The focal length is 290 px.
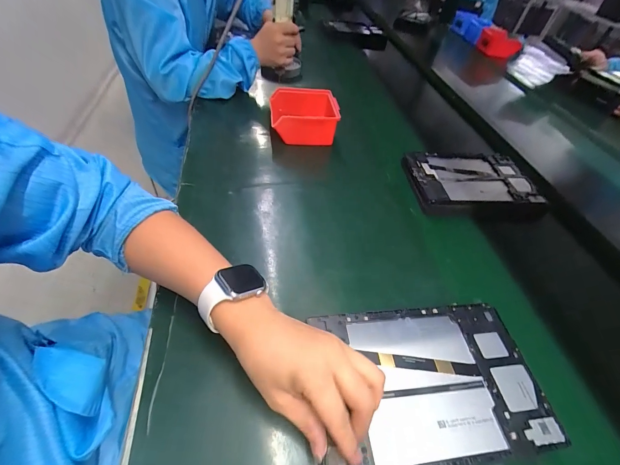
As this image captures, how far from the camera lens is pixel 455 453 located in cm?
26.7

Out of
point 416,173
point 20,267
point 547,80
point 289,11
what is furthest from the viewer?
point 547,80

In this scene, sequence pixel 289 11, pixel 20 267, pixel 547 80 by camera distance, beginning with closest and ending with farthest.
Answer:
pixel 289 11, pixel 20 267, pixel 547 80

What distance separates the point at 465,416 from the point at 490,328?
0.369 ft

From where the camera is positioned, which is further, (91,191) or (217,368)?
(217,368)

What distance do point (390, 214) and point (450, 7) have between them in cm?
133.6

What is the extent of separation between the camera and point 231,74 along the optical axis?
665 millimetres

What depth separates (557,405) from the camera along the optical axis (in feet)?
1.537

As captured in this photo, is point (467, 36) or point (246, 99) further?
point (467, 36)

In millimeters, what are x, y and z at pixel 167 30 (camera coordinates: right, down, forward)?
(-272, -386, 562)

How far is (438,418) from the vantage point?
11.25 inches

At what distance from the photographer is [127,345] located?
1.461ft

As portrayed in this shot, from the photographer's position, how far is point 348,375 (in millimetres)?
243

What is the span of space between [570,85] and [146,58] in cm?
143.0

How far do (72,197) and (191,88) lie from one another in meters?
0.491

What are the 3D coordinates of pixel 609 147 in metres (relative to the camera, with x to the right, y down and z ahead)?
(0.970, -0.275, 0.951)

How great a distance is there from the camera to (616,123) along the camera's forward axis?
2.966 feet

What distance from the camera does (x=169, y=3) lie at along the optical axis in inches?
23.21

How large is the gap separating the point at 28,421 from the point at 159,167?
2.679 feet

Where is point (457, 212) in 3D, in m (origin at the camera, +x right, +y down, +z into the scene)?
(0.266, -0.036, 0.532)

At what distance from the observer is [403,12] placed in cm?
134.2

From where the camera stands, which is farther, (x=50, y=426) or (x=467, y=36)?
(x=467, y=36)
